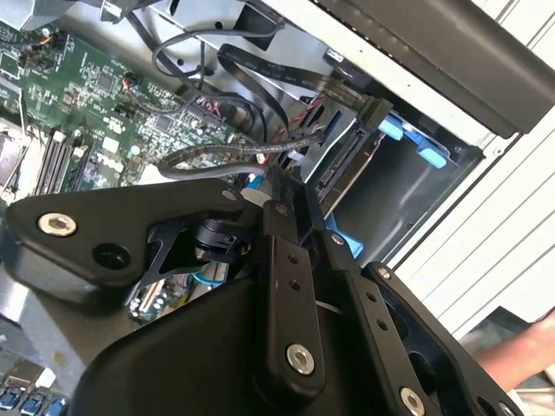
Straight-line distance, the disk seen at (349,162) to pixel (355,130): 1.9 centimeters.
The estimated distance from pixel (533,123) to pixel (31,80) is 37.7 centimeters.
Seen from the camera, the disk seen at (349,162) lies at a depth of 19.9 centimeters.
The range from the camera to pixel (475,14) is 15.1 centimeters.
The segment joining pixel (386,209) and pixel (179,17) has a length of 18.7 centimeters.
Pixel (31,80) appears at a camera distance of 30.3 centimeters.
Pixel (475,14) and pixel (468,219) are 28.8 centimeters apart.
